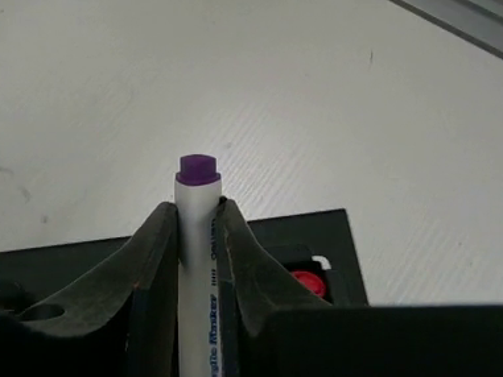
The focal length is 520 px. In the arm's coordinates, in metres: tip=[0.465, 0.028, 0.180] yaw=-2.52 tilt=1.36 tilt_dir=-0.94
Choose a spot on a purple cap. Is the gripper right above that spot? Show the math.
Purple cap: at (196, 179)
Where the gripper would land: (199, 213)
Error right in the image: about 0.001 m
Error up in the image: about 0.004 m
Image right, in the arm's axes = (cos(yaw), sin(yaw)) = (cos(-2.52), sin(-2.52)) = (-0.813, -0.582)
Image up, in the arm's axes = (-sin(yaw), cos(yaw)) = (0.582, -0.813)
Move = error right * image right + error up * image up = 0.001 * (-0.813, -0.582) + 0.004 * (0.582, -0.813) = (0.002, -0.004) m
New position = tip + move = (0.465, 0.028) + (0.002, -0.004) = (0.467, 0.024) m
Length of the move = sqrt(0.002^2 + (-0.004)^2) = 0.004 m
Lined up (within 0.02 m)? 0.004 < 0.02, so yes
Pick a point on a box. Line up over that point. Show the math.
Box: at (288, 232)
Where the gripper would land: (199, 213)
Error right in the image: about 0.028 m
Error up in the image: about 0.006 m (measured in the arm's xy plane; from this camera angle, the point appears below the landing spot)
Image right, in the arm's axes = (cos(yaw), sin(yaw)) = (cos(-2.52), sin(-2.52)) = (-0.813, -0.582)
Image up, in the arm's axes = (-sin(yaw), cos(yaw)) = (0.582, -0.813)
Move = error right * image right + error up * image up = 0.028 * (-0.813, -0.582) + 0.006 * (0.582, -0.813) = (-0.019, -0.021) m
New position = tip + move = (0.465, 0.028) + (-0.019, -0.021) = (0.446, 0.007) m
Length of the move = sqrt((-0.019)^2 + (-0.021)^2) = 0.028 m
Already lined up (within 0.02 m)? 0.028 >= 0.02, so no
